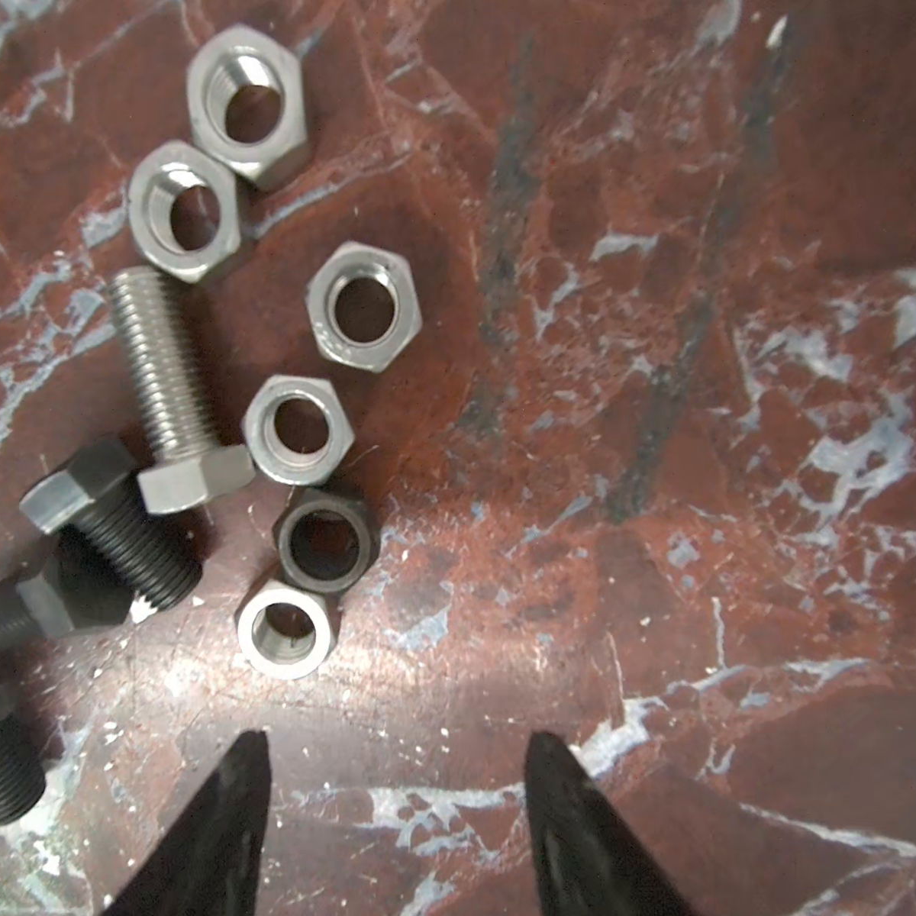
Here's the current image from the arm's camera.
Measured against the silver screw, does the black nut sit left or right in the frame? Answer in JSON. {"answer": "right"}
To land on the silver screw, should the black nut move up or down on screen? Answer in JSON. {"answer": "up"}
